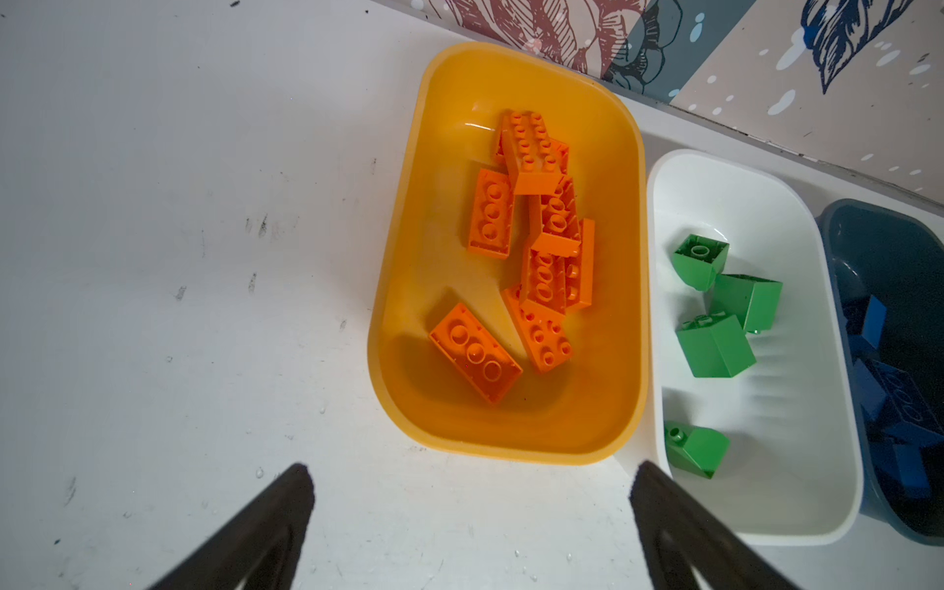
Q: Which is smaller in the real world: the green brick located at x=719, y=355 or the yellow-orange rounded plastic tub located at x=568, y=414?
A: The green brick
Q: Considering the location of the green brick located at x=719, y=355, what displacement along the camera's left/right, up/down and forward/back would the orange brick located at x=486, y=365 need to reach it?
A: Right 0.180 meters, up 0.001 meters, forward 0.028 meters
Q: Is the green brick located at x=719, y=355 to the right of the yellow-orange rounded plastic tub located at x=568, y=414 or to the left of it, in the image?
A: Right
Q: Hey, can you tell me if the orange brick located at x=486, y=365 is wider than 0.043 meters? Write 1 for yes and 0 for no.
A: 0
